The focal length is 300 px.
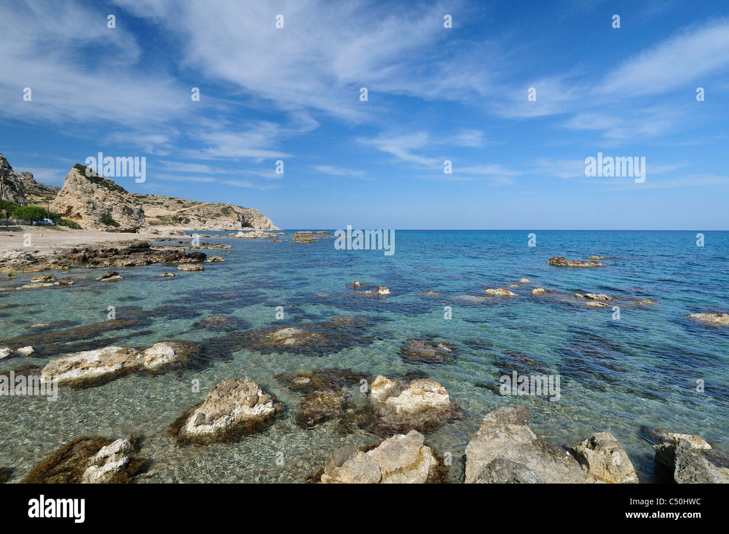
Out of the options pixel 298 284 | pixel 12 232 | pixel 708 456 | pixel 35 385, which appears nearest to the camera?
pixel 708 456

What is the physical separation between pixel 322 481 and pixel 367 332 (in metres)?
12.6

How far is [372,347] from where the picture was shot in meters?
18.0

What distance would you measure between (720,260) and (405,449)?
9583 centimetres

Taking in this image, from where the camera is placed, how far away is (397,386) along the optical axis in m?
13.1

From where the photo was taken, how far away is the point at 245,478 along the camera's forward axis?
8.26m

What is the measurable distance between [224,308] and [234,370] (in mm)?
12270

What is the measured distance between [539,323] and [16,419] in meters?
28.1

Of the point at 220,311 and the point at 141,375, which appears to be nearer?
the point at 141,375

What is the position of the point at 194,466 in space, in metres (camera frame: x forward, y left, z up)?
(8.55, 4.85, -5.68)

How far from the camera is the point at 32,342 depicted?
654 inches

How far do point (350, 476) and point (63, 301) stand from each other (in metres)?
30.2

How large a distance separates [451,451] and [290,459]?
4.94 m

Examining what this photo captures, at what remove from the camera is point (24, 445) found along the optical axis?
9.09 metres

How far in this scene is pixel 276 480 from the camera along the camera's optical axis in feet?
27.1

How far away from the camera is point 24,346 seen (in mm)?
16031

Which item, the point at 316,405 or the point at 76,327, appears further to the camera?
the point at 76,327

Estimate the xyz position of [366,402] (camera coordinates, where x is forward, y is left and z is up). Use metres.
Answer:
(12.10, -0.08, -5.45)

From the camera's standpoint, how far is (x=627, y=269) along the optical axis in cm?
5250

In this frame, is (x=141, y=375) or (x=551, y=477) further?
(x=141, y=375)

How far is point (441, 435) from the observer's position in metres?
10.1

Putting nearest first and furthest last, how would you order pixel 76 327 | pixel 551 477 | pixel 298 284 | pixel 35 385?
pixel 551 477 → pixel 35 385 → pixel 76 327 → pixel 298 284

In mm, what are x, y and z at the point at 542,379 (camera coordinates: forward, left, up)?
(14133, -8384, -5281)
